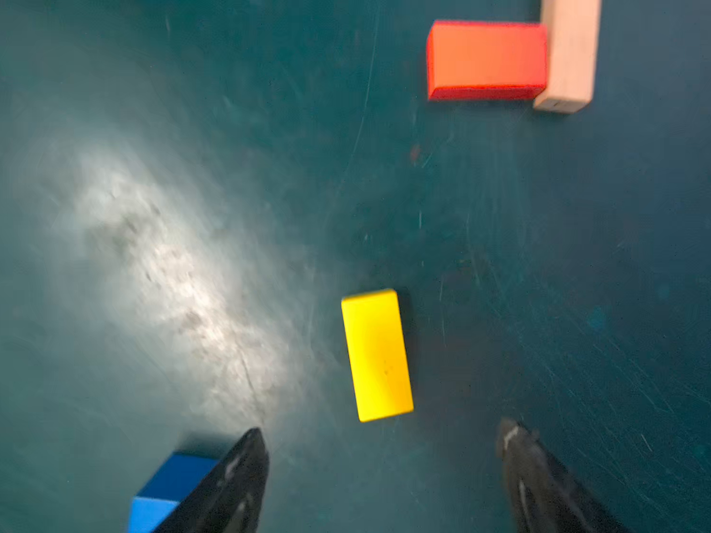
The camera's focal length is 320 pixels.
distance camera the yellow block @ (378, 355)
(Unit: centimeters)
16.8 cm

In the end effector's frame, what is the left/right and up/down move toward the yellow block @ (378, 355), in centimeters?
0.4 cm to the left and 2.0 cm down

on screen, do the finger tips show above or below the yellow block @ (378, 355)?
below

